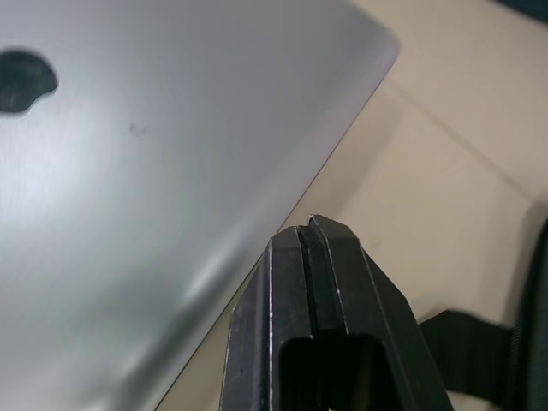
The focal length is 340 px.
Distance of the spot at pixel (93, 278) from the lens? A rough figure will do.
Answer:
~92 millimetres
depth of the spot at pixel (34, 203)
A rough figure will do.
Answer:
~94 millimetres
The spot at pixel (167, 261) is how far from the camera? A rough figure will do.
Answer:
~98 millimetres
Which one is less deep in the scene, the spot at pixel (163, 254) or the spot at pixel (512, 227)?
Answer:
the spot at pixel (163, 254)
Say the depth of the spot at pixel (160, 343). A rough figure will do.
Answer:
~90 millimetres
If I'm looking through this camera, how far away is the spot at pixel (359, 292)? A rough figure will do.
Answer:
~63 millimetres
